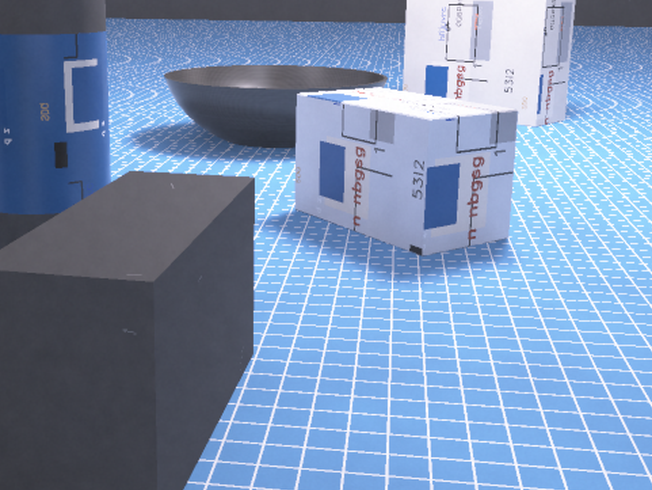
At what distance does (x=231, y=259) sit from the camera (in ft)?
0.976

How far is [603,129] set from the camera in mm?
888

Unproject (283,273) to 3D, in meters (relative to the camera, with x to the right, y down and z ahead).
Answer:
(-0.020, 0.014, 0.441)

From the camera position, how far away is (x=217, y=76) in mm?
850

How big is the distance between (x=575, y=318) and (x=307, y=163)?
20.3cm

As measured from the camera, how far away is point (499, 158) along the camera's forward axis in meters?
0.491

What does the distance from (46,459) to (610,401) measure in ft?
0.622

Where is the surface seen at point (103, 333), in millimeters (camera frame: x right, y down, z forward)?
(-54, 21, 220)

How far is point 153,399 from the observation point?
0.731 feet

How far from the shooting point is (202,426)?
27.3cm

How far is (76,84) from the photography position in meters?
0.373

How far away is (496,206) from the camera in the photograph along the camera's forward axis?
1.636 feet

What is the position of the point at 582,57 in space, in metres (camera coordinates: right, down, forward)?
(0.466, -0.342, 1.692)

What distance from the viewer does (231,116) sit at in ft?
2.343
